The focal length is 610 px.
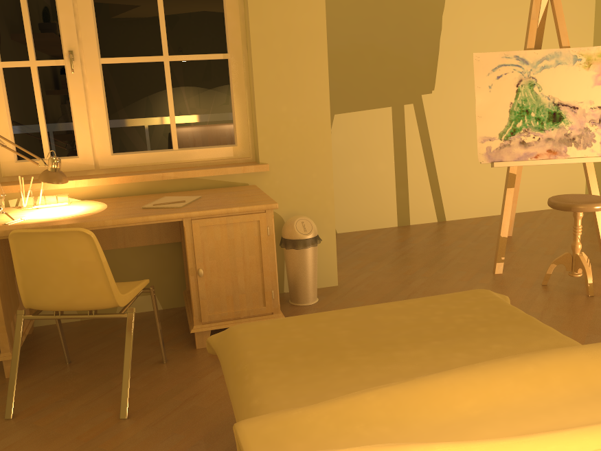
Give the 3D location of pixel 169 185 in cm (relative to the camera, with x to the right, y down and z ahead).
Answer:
(-77, -23, 361)

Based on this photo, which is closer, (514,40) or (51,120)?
(51,120)

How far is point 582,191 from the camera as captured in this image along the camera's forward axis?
5949mm

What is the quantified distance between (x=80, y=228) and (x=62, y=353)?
3.52 ft

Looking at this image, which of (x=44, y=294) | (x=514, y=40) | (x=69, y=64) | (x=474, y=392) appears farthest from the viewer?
(x=514, y=40)

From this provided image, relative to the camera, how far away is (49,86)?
3.49m

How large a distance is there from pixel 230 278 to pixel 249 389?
133 centimetres

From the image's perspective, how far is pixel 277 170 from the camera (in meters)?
3.74

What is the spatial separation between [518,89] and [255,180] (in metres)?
1.82

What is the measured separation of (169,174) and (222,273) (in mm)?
798

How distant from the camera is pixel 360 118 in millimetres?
5258

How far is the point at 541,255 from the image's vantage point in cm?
440

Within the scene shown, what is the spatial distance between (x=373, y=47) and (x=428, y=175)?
124 cm

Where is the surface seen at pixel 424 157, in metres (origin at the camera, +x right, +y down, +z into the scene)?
(1.11, -0.61, 5.47)

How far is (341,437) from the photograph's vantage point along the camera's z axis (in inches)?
58.9

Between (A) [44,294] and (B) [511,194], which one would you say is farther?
(B) [511,194]

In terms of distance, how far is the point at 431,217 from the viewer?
561 centimetres

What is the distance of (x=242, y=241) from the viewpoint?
121 inches

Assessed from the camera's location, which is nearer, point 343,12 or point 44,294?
point 44,294

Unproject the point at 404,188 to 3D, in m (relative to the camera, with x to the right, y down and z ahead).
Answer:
(0.94, -0.33, 5.48)

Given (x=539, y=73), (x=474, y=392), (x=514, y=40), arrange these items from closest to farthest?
(x=474, y=392), (x=539, y=73), (x=514, y=40)

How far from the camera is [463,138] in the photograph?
18.1 ft

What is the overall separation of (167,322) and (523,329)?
2123 millimetres
